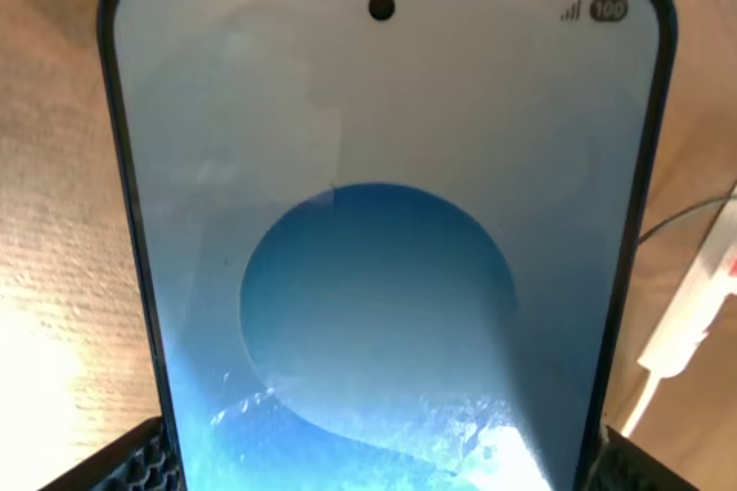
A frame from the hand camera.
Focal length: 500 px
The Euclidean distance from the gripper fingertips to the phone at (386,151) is 57 millimetres.
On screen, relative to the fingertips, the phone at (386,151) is higher.
